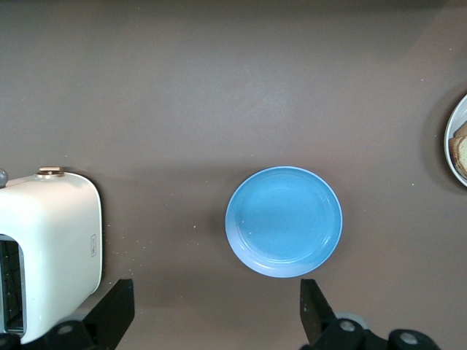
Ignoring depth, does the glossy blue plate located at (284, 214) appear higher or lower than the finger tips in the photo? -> higher
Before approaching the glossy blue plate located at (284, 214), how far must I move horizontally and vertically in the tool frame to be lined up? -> right: 0.095 metres; down: 0.031 metres
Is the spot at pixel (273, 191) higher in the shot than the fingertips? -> yes
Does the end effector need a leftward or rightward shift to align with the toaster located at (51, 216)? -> left
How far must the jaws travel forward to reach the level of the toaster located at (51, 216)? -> 0.206 metres
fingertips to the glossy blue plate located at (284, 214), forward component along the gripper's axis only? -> 0.330 metres
